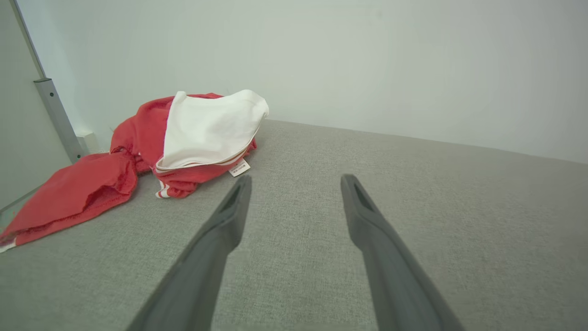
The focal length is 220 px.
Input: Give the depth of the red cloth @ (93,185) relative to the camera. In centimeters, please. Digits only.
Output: 25.2
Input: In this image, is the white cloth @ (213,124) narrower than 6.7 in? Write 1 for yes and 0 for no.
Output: 1
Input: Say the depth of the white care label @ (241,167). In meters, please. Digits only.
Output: 0.312
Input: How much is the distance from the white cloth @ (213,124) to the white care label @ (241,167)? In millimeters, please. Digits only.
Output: 67
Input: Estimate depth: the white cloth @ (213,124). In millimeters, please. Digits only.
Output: 287
